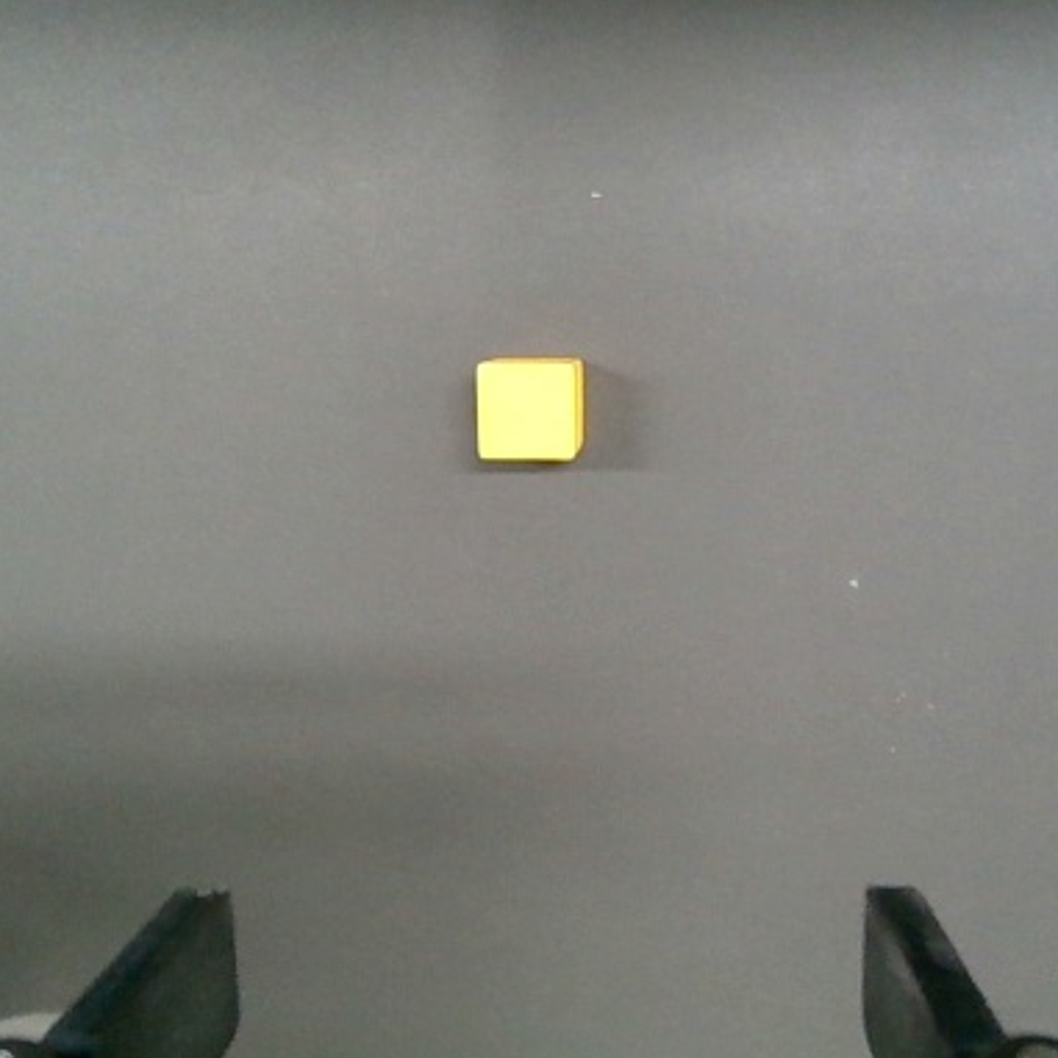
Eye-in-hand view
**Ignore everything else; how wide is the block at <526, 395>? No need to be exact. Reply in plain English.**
The breadth of the block at <526, 395> is about 5 centimetres.

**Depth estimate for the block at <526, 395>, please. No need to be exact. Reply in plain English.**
Relative to the camera, the block at <526, 395> sits at a depth of 55 centimetres.

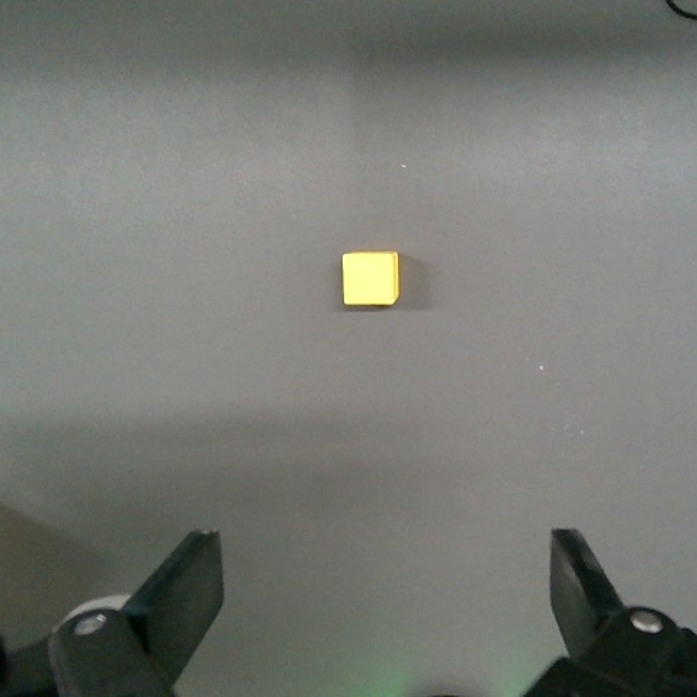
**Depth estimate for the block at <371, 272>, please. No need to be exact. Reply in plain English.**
Relative to the camera, the block at <371, 272> sits at a depth of 55 centimetres.

